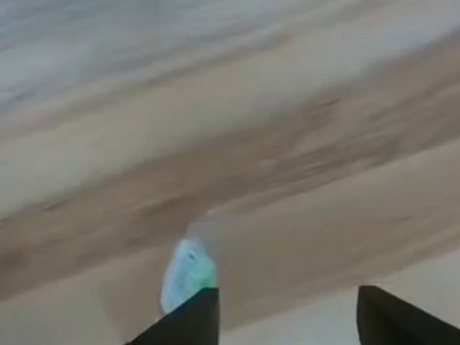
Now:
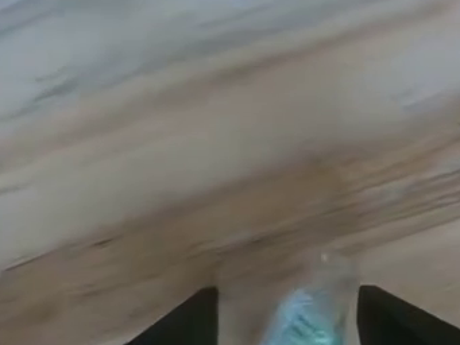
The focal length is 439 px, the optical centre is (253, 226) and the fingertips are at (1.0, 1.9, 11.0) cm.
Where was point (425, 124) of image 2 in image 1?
[285, 118]
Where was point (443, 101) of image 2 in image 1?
[295, 101]
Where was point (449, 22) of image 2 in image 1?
[291, 48]
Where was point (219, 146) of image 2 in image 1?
[137, 135]
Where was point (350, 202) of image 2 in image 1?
[235, 174]
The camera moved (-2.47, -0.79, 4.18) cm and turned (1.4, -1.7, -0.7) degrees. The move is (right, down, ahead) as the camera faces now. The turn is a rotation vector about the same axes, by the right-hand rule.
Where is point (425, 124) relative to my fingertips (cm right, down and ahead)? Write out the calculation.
Same point in image 1: (285, 118)
Lens distortion: small
With the camera's turn undone = (285, 118) rotated by (-1.4, 1.7, 0.7) degrees = (299, 130)
Shift in x = 299 - 425 = -126 px
Pixels from centre = 299 - 253 = 46 px
Depth = (focal length × move right - pixels from centre × move ahead) / shift = (439 × (-2.47) - 46 × 4.18) / (-126) = (-1084.33 - 192.28) / (-126) = -1276.61 / (-126) = 10.1 cm
Right of the camera = (x - centre x) × depth / focal length = (425 - 253) × 10.1 / 439 = 4.0 cm
Down from the camera = (y - centre y) × depth / focal length = (124 - 226) × 10.1 / 439 = -2.3 cm
From the fingertips = (right, down, depth) - fingertips = (4.0, -2.3, 10.1) - (1.0, 1.9, 11.0) = (3.0, -4.2, -0.9) cm
Would the fingertips close on that exact spot? no
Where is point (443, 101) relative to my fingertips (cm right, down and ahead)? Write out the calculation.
Same point in image 1: (295, 101)
Lens distortion: small
With the camera's turn undone = (295, 101) rotated by (-1.4, 1.7, 0.7) degrees = (309, 113)
Shift in x = 309 - 443 = -134 px
Pixels from centre = 309 - 253 = 56 px
Depth = (focal length × move right - pixels from centre × move ahead) / shift = (439 × (-2.47) - 56 × 4.18) / (-134) = (-1084.33 - 234.08) / (-134) = -1318.41 / (-134) = 9.8 cm
Right of the camera = (x - centre x) × depth / focal length = (443 - 253) × 9.8 / 439 = 4.2 cm
Down from the camera = (y - centre y) × depth / focal length = (101 - 226) × 9.8 / 439 = -2.8 cm
From the fingertips = (right, down, depth) - fingertips = (4.2, -2.8, 9.8) - (1.0, 1.9, 11.0) = (3.2, -4.7, -1.2) cm
Would the fingertips close on that exact spot? no
